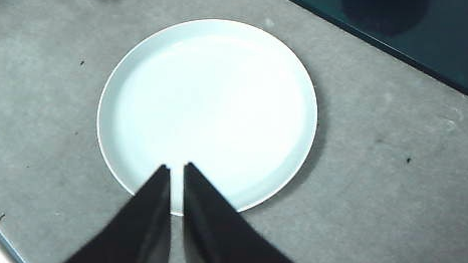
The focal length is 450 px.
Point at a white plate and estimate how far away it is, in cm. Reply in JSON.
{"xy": [210, 93], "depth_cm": 40.4}
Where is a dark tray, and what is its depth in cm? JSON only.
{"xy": [431, 25], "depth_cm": 40.1}
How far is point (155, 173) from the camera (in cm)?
11.4
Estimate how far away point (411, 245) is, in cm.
31.7
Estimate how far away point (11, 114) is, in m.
0.434
